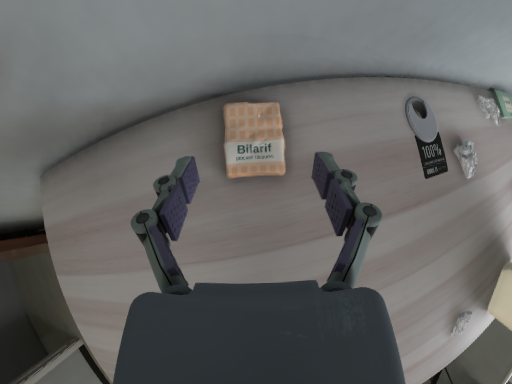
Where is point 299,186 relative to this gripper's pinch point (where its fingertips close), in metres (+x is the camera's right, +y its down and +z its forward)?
(0.044, 0.008, 0.058)

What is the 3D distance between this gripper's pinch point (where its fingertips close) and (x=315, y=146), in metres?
0.092

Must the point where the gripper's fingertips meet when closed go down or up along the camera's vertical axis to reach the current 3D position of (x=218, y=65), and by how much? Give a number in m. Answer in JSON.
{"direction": "up", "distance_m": 0.098}

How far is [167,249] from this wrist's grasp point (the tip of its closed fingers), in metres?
0.081

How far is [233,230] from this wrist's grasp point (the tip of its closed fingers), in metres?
0.081

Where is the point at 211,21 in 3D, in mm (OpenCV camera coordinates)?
(-30, -114, 99)

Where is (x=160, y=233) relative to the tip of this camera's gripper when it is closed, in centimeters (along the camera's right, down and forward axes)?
(-4.5, 3.3, -5.1)

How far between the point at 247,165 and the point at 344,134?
111 mm

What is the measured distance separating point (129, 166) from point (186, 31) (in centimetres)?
16.1

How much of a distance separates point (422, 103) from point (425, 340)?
380mm

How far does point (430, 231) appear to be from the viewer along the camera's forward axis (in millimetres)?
194

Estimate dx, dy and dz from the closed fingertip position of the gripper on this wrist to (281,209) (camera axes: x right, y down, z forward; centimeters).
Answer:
(2.6, 3.0, 5.8)

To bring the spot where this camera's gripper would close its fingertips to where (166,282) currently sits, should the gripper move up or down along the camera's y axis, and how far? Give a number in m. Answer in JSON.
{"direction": "down", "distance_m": 0.050}

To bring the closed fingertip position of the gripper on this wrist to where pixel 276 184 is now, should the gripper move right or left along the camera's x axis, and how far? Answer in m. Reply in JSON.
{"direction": "right", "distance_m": 0.021}

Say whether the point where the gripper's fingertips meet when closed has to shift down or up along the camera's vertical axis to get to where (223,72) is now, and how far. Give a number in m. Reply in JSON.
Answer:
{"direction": "up", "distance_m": 0.099}

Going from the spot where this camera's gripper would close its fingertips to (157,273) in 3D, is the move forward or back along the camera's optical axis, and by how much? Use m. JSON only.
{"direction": "back", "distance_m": 0.066}

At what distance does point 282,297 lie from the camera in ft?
0.164

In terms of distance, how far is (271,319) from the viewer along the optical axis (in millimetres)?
42

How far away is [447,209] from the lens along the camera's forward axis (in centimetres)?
19.4

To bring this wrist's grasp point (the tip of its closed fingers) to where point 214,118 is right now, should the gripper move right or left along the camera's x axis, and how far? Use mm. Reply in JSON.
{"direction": "left", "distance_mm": 43}
